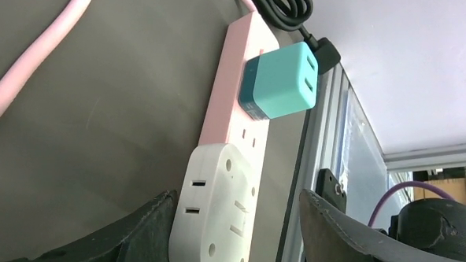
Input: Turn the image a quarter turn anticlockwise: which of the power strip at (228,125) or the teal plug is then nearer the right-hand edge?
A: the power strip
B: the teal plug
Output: A
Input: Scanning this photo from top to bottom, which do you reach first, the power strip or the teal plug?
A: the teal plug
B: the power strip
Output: A
